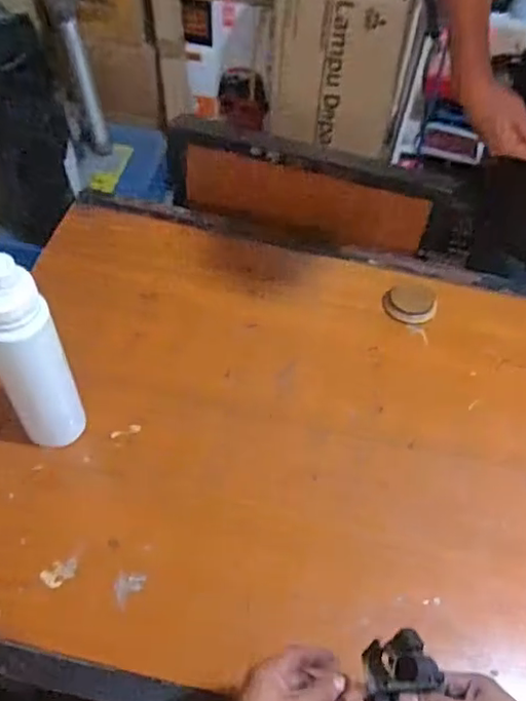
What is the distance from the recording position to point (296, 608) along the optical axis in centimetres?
70.4

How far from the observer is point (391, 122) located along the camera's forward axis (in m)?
2.263

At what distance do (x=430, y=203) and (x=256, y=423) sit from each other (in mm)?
546

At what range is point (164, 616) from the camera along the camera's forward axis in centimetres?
68.2

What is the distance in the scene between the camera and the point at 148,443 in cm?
83.6

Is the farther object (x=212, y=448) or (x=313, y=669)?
(x=212, y=448)

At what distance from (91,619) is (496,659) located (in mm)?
484

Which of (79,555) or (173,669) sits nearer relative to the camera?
(173,669)

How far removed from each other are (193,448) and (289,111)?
1.563 meters

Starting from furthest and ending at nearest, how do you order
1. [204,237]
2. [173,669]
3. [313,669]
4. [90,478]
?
1. [204,237]
2. [90,478]
3. [173,669]
4. [313,669]

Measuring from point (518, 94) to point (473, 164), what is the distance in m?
0.112

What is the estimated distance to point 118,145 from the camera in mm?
2371

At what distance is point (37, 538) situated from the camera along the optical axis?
737 millimetres

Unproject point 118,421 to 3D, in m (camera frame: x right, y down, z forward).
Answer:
(-0.200, 0.108, 0.857)

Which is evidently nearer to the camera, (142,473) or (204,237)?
(142,473)

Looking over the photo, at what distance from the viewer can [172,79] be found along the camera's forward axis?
229.9cm

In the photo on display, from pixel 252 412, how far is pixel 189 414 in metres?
0.089

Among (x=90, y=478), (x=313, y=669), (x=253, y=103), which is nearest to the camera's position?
(x=313, y=669)

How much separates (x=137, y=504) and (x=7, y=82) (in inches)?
58.86

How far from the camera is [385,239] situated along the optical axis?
1192mm

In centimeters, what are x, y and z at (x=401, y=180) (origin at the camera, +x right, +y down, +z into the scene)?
(24.3, -27.7, 115.7)

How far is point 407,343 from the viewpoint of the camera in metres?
0.964

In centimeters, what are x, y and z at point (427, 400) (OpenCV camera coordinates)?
(24.0, 8.3, 88.9)
